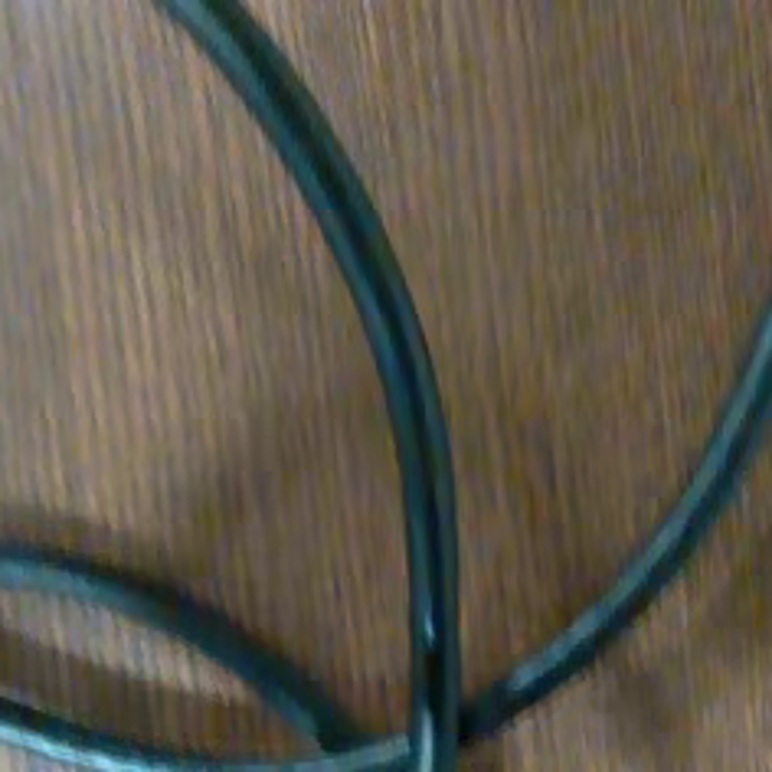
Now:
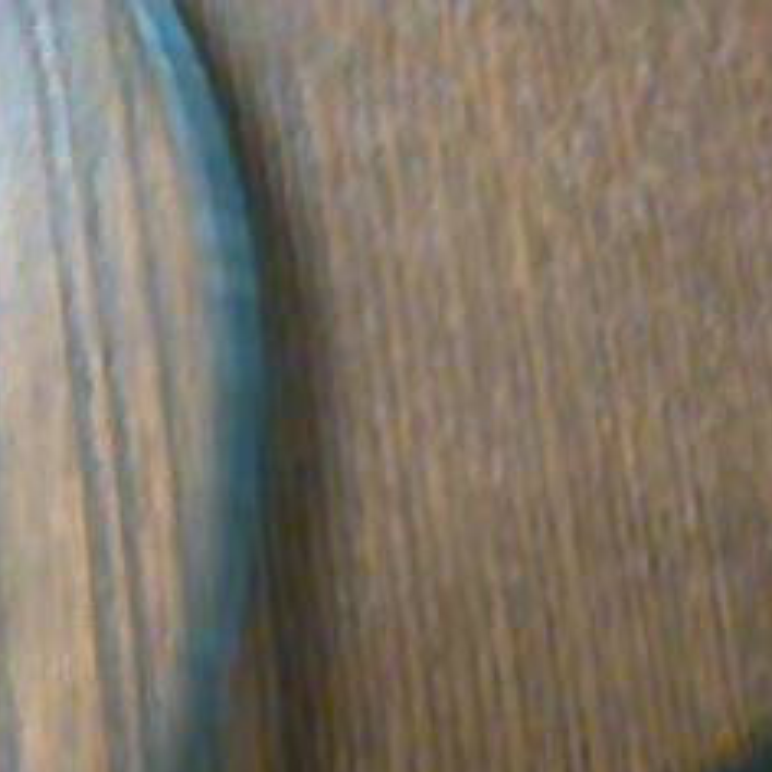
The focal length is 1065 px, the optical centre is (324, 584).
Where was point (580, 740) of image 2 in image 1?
out of view
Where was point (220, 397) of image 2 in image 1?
out of view
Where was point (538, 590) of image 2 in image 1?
out of view
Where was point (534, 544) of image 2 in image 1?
out of view
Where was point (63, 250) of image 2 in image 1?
out of view
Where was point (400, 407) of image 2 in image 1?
out of view
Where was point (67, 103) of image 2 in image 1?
out of view
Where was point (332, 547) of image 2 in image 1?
out of view
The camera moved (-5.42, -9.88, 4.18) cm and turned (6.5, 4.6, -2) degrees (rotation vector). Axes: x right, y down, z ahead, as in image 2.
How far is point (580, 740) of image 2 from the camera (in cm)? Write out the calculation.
Same point in image 1: out of view, so can't triangulate
Estimated depth ≈ 10.4 cm
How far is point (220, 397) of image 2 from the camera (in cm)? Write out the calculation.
Same point in image 1: out of view, so can't triangulate
Estimated depth ≈ 10.6 cm
